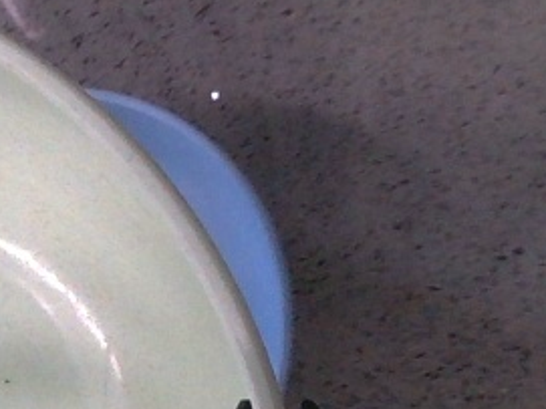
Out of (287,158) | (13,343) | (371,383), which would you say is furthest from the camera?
(287,158)

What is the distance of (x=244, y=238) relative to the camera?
206 millimetres

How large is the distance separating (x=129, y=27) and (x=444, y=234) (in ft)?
0.43

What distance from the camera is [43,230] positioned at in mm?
129

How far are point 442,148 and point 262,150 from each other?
57mm

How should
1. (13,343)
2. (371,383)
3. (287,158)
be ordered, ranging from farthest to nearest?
(287,158), (371,383), (13,343)

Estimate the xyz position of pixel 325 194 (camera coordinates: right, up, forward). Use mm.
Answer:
(16, 3, 262)

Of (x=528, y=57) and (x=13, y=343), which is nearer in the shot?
(x=13, y=343)

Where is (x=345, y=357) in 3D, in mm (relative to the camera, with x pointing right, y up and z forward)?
(22, -47, 246)

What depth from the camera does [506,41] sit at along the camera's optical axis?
0.890 ft

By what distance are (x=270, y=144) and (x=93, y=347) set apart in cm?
14.4

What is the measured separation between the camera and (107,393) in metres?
0.13

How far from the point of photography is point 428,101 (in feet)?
0.88

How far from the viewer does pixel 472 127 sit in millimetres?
263

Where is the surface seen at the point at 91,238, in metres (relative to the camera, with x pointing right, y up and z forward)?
(-0.029, -0.005, 0.125)

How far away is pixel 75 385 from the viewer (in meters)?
0.14

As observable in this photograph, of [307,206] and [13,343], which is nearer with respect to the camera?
[13,343]

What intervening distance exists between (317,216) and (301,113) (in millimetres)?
36

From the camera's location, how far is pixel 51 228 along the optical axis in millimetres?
128

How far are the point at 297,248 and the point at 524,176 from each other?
73 millimetres

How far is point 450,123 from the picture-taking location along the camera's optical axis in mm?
265

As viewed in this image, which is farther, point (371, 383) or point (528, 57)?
point (528, 57)
